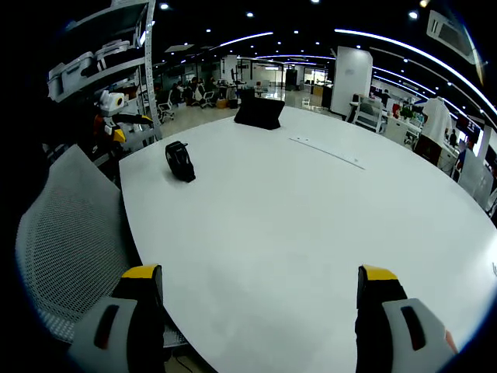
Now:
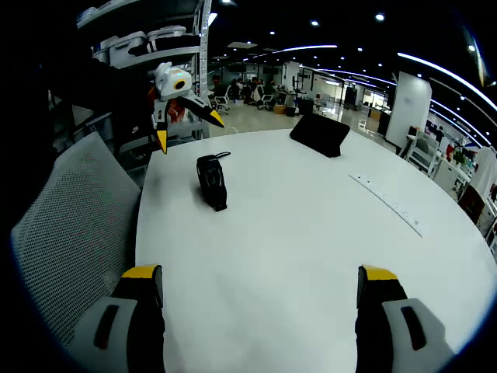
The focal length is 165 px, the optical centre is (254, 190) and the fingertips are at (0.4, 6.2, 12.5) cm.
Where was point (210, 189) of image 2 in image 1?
[180, 166]
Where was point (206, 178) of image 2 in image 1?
[176, 157]
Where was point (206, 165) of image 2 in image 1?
[174, 148]
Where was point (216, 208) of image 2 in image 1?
[187, 180]
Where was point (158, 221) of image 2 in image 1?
[143, 211]
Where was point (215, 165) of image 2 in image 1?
[181, 146]
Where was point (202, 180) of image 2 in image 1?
[172, 163]
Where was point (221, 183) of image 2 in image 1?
[188, 161]
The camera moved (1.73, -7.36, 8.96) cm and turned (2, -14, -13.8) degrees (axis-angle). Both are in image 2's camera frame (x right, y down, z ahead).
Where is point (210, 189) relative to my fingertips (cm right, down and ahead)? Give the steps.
Match in image 1: (180, 166)
Lens distortion: too large to triangulate
Depth ≈ 30.8 cm
Right of the camera ≈ -8.4 cm
Down from the camera ≈ -0.2 cm
Offset = (right, down, depth) - fingertips = (-8.4, -0.2, 30.8) - (0.4, 6.2, 12.5) = (-8.8, -6.4, 18.3) cm
If I closed now, would that point be between the fingertips? no
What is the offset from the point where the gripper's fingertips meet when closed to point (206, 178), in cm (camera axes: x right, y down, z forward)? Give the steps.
Match in image 1: (176, 157)
Lens distortion: too large to triangulate
Depth ≈ 30.4 cm
Right of the camera ≈ -9.1 cm
Down from the camera ≈ -2.4 cm
Offset = (right, down, depth) - fingertips = (-9.1, -2.4, 30.4) - (0.4, 6.2, 12.5) = (-9.5, -8.6, 17.9) cm
If I closed now, would that point be between the fingertips? no
